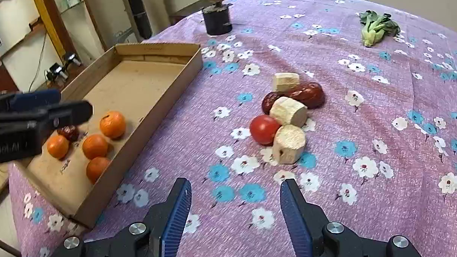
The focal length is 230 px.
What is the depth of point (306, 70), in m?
0.322
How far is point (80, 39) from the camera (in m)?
1.683
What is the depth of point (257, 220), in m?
0.185
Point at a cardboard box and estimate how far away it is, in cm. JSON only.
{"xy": [138, 81], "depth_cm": 36.3}
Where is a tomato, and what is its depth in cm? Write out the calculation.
Pixel: (264, 127)
Endpoints: (256, 141), (270, 116)
Apparent span = sqrt((270 - 256)**2 + (141 - 116)**2) = 29 px
Actual span ~ 2.9 cm
Distance from the camera = focal length * actual span / apparent span = 230 * 2.9 / 29 = 23.0 cm
